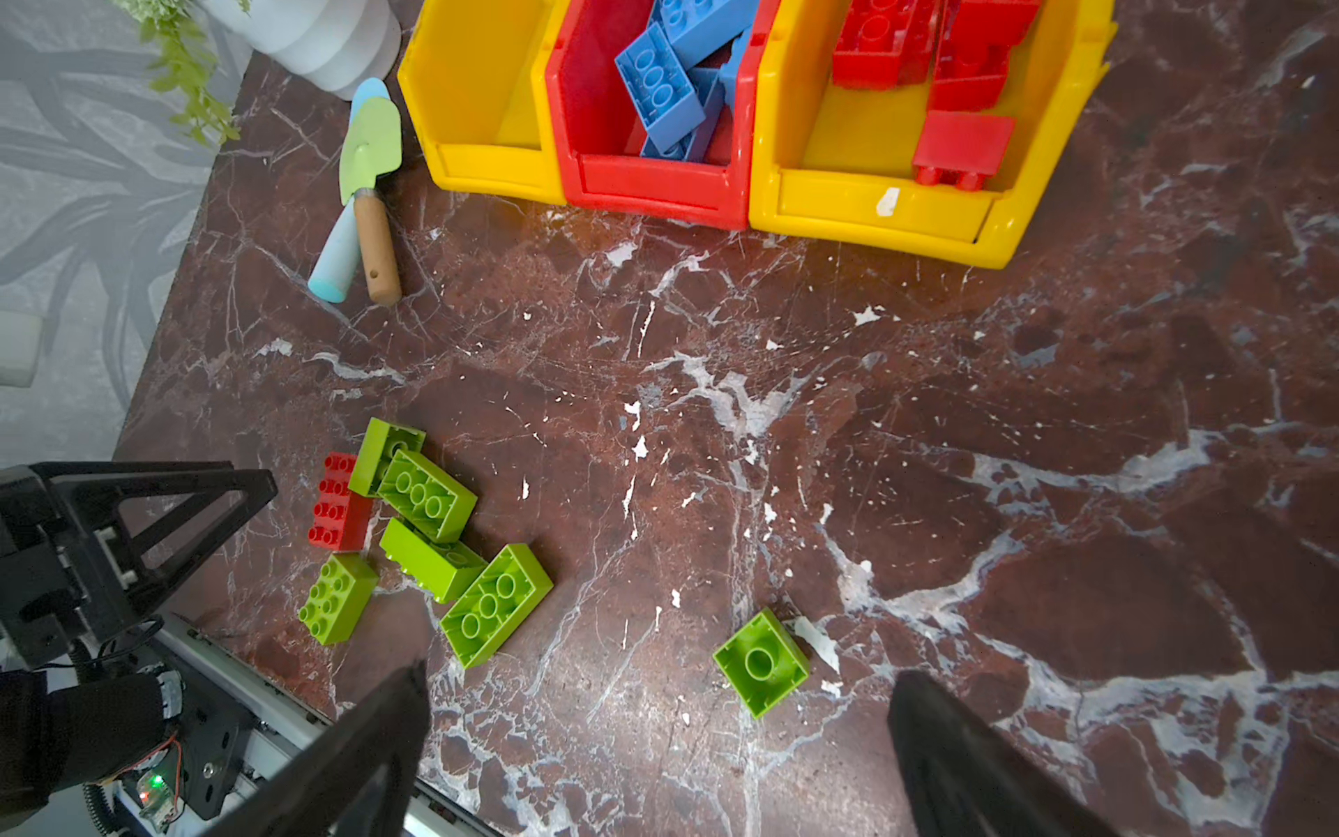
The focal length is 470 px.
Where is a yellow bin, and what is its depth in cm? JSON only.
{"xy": [834, 141], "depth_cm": 26.9}
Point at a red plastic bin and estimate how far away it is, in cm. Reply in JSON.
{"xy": [699, 193], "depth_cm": 25.7}
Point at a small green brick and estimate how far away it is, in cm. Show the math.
Pixel: (509, 588)
Opposite edges: (454, 650), (536, 559)
Apparent size = √((536 − 454)² + (650 − 559)²) = 122 px
Real size ≈ 7.2 cm
Depth = focal length × real size ÷ apparent size = 470 × 7.2 ÷ 122 = 27.7 cm
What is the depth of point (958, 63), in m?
0.234
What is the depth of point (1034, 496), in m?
0.211
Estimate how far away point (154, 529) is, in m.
0.279
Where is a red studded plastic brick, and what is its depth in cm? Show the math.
Pixel: (341, 513)
Opposite edges: (318, 498), (370, 510)
Apparent size = √((370 − 318)² + (510 − 498)²) = 53 px
Real size ≈ 3.8 cm
Depth = focal length × real size ÷ apparent size = 470 × 3.8 ÷ 53 = 33.7 cm
